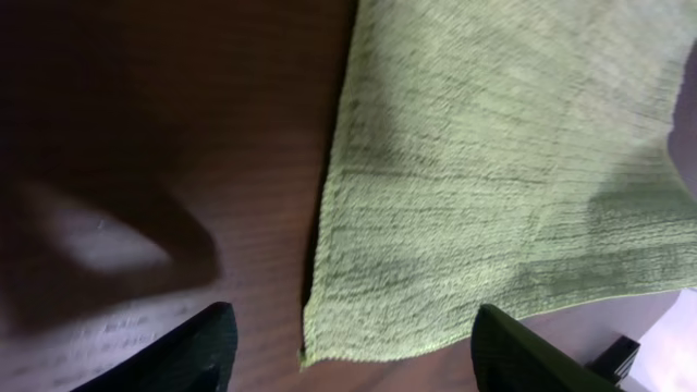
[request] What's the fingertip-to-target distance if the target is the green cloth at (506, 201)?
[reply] 12.8 cm in a straight line.
